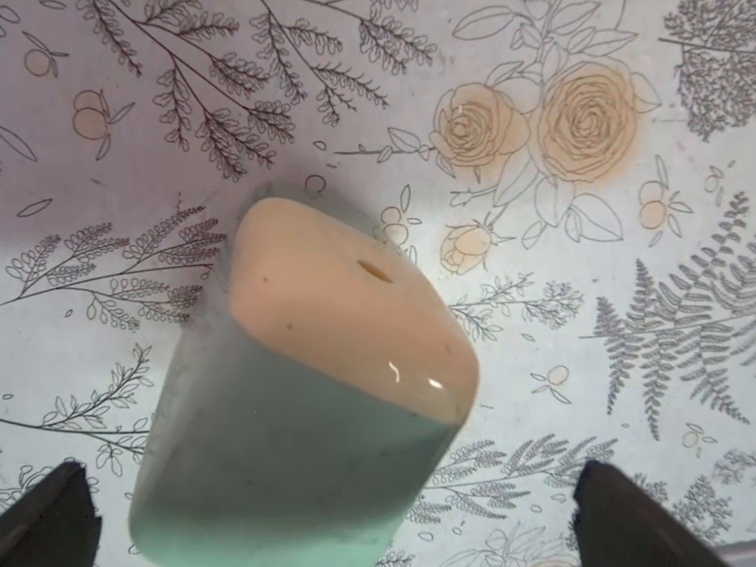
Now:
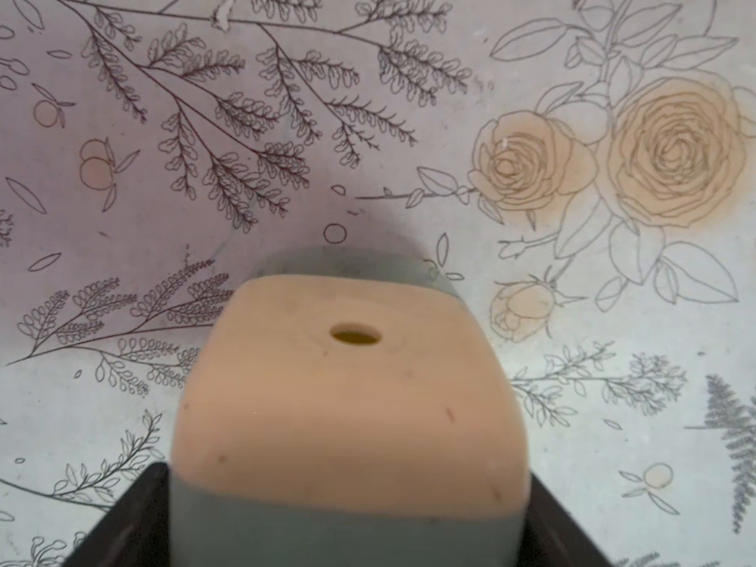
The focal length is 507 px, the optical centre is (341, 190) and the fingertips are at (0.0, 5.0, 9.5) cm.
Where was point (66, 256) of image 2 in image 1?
[58, 202]
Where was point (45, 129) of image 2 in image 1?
[37, 78]
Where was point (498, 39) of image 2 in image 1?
[459, 20]
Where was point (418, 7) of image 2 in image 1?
out of view
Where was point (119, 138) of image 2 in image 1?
[113, 90]
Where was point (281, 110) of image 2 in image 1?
[271, 71]
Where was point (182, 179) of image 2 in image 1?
[175, 131]
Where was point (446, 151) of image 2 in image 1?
[412, 114]
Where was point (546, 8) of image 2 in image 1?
out of view
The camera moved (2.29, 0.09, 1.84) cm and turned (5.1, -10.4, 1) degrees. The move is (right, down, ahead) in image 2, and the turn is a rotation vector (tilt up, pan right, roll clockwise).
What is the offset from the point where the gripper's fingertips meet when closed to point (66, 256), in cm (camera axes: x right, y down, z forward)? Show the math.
Same point in image 1: (58, 202)
Lens distortion: small
Corrected for the turn = (58, 202) rotated by (-5.1, 10.4, -1) degrees = (168, 249)
Disparity in x = 168 − 66 = 102 px
Pixels from centre = 168 − 341 = -173 px
Depth = (focal length × move right − pixels from centre × move ahead) / disparity = (507 × 2.29 − (-173) × 1.84) / 102 = (1161.03 − (-318.32)) / 102 = 1479.35 / 102 = 14.5 cm
Right of the camera ≈ -7.8 cm
Down from the camera ≈ 1.7 cm
From the fingertips = (right, down, depth) − fingertips = (-7.8, 1.7, 14.5) − (0.0, 5.0, 9.5) = (-7.8, -3.3, 5.0) cm
Between the fingers? no
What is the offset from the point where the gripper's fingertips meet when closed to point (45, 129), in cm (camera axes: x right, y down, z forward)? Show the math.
Same point in image 1: (37, 78)
Lens distortion: small
Corrected for the turn = (37, 78) rotated by (-5.1, 10.4, -1) degrees = (153, 136)
Disparity in x = 153 − 45 = 108 px
Pixels from centre = 153 − 341 = -188 px
Depth = (focal length × move right − pixels from centre × move ahead) / disparity = (507 × 2.29 − (-188) × 1.84) / 108 = (1161.03 − (-345.92)) / 108 = 1506.95 / 108 = 14.0 cm
Right of the camera = (x − centre x) × depth / focal length = (45 − 341) × 14.0 / 507 = -8.2 cm
Down from the camera = (y − centre y) × depth / focal length = (129 − 190) × 14.0 / 507 = -1.7 cm
From the fingertips = (right, down, depth) − fingertips = (-8.2, -1.7, 14.0) − (0.0, 5.0, 9.5) = (-8.2, -6.7, 4.5) cm
Between the fingers? no
